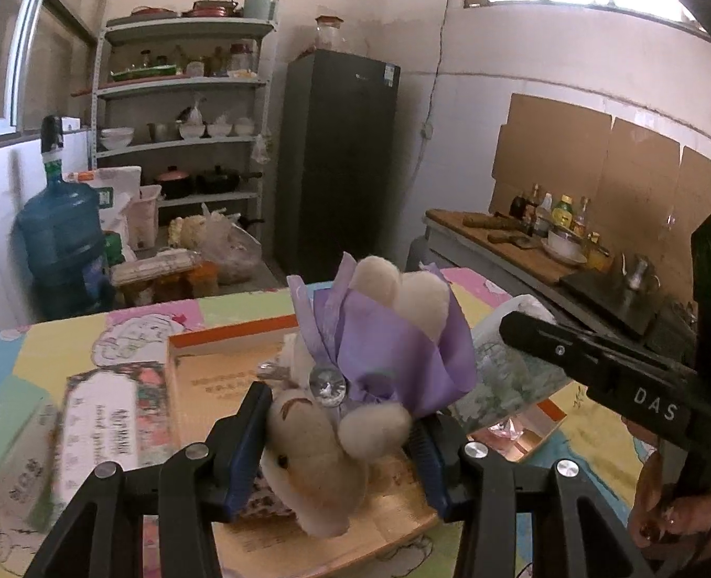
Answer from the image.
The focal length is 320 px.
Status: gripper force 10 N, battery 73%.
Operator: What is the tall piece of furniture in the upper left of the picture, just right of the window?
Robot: It is a metal shelf rack holding bowls, pots and jars.
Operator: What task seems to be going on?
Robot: Moving a stuffed toy into or out of a box
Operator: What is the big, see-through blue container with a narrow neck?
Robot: A water jug
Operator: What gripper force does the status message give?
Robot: The gripper force is 10 N.
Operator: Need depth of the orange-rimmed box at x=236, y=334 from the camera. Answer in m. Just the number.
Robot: 0.29
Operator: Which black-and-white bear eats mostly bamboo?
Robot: The giant panda
